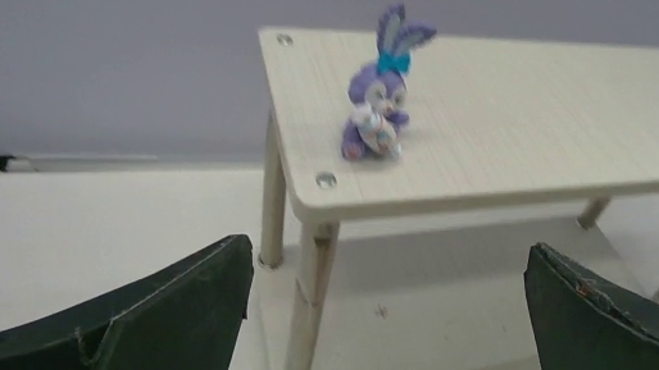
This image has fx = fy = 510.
In the camera image, which side of the screw at (325, 179) is the hand on: right or left?
Right

If the gripper moves to the left, does it get farther from the purple bunny at (376, 87)? Reply YES or NO.
NO

